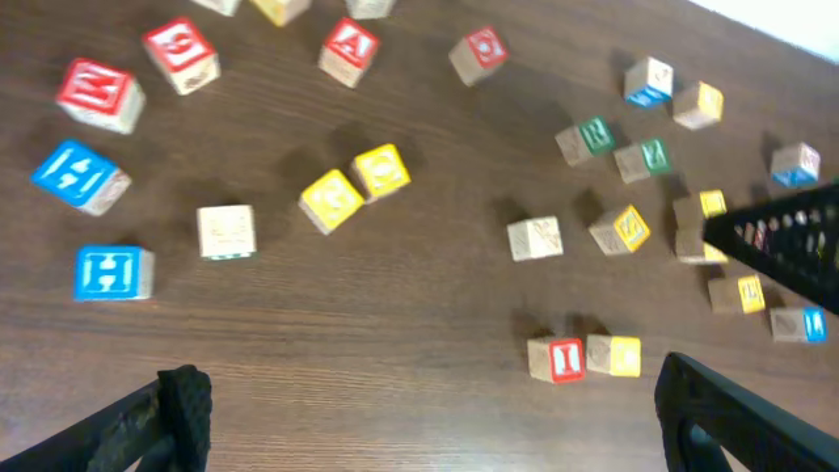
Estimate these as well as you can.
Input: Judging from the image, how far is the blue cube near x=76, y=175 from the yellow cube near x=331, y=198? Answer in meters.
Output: 0.144m.
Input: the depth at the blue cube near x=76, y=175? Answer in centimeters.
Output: 24.1cm.
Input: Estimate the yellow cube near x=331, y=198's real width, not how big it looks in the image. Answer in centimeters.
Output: 3.6cm.
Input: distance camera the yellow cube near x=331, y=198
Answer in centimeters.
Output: 28.9cm.
